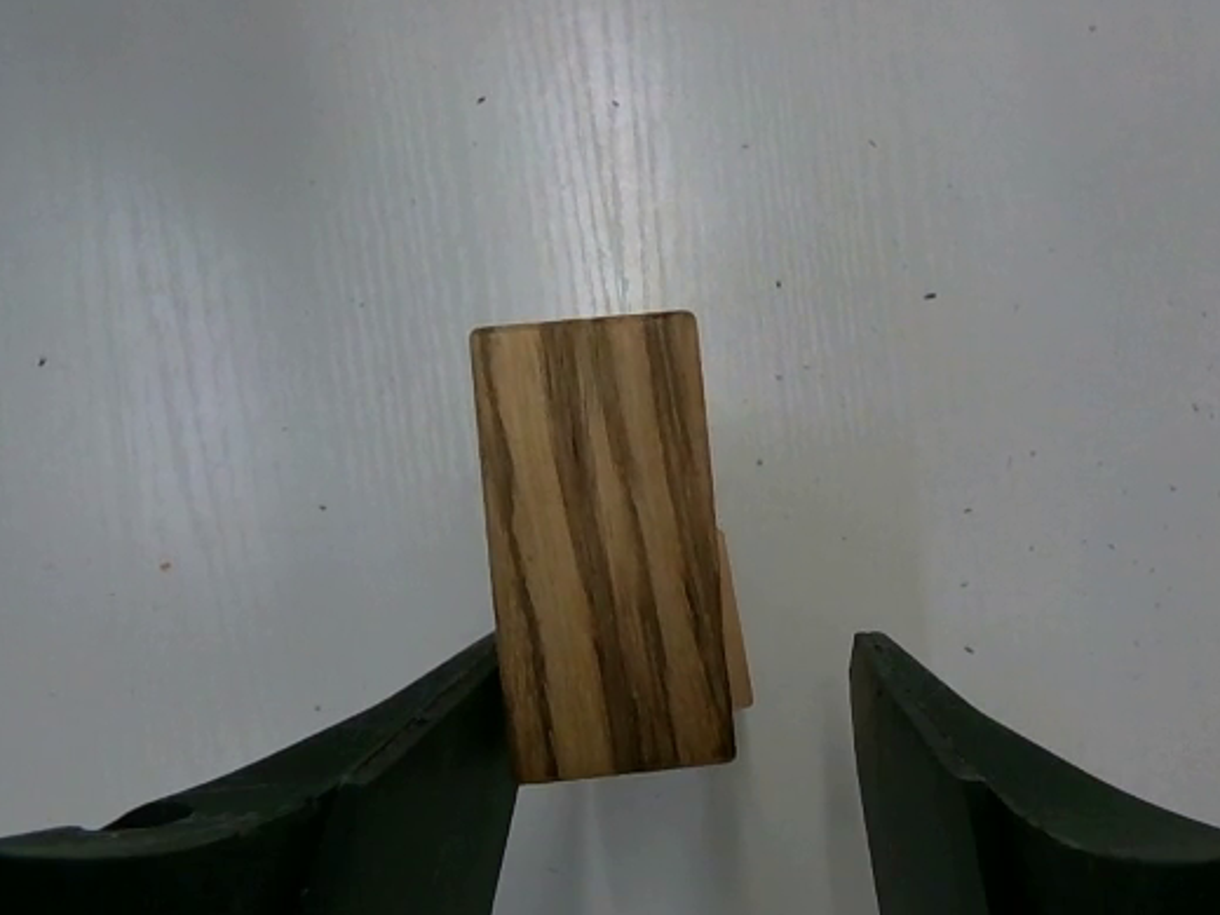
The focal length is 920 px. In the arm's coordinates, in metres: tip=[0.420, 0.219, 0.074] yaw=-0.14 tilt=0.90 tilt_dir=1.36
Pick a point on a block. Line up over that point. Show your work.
Block: pixel (601, 533)
Spot straight below the gripper: (688, 651)
Offset right in the image ≈ -0.013 m
Offset up in the image ≈ 0.017 m
Image right, in the arm's axes = (cos(yaw), sin(yaw)) = (cos(-0.14), sin(-0.14)) = (0.990, -0.140)
Image up, in the arm's axes = (-sin(yaw), cos(yaw)) = (0.140, 0.990)
Move = offset right * image right + offset up * image up = -0.013 * (0.990, -0.140) + 0.017 * (0.140, 0.990) = (-0.010, 0.019) m
New position = tip + move = (0.420, 0.219) + (-0.010, 0.019) = (0.410, 0.238) m
Length of the move = sqrt((-0.010)^2 + 0.019^2) = 0.021 m
Lined up before moving (within 0.02 m)? 0.021 >= 0.02, so no
